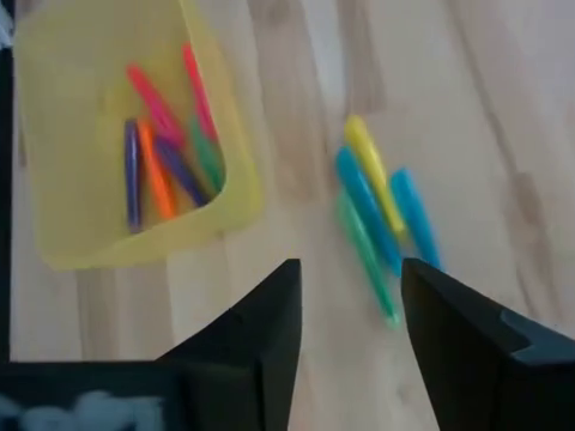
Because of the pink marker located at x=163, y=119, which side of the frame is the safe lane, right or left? right
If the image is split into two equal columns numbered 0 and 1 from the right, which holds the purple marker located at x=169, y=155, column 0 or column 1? column 1
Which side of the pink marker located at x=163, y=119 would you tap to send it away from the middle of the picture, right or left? right
